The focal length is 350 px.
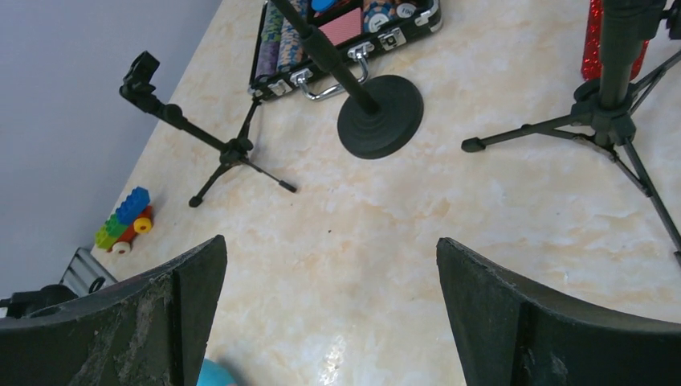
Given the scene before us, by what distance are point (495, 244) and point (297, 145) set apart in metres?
0.29

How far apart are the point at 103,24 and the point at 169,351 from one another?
82.8 centimetres

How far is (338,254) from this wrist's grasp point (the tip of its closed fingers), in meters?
0.24

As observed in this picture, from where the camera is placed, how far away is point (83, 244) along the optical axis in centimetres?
74.8

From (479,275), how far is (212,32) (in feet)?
2.78

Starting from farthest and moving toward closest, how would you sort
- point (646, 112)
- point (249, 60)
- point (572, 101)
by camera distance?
point (249, 60)
point (572, 101)
point (646, 112)

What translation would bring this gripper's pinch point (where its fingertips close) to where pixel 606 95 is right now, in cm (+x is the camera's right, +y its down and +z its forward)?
(17.4, -8.4, 7.0)

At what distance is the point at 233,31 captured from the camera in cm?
72.0

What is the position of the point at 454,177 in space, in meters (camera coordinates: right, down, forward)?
(0.114, -0.018, 0.348)

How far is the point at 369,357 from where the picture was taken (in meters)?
0.33

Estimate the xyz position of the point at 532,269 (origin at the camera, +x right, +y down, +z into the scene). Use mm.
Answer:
(158, 61, 283)

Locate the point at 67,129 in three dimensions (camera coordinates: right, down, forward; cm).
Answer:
(-54.3, -13.0, 68.3)

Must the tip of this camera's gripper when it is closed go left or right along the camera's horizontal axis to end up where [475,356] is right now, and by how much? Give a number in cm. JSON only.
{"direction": "right", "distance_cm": 4.6}

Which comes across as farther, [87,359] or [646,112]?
[646,112]

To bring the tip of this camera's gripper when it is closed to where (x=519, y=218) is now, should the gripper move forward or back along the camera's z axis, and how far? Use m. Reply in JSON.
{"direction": "forward", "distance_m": 0.154}

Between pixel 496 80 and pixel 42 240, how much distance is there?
2.821 ft

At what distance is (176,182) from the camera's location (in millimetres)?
628

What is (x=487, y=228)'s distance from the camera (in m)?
0.31

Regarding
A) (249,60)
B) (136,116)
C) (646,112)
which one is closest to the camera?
(646,112)

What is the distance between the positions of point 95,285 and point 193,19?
623mm

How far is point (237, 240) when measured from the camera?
0.49m

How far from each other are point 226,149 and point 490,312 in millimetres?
459

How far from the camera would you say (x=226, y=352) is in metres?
0.42

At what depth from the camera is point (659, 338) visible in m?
0.05

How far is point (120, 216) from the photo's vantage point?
59.5 centimetres

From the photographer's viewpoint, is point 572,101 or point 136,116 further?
point 136,116

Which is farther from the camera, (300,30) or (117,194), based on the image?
(117,194)
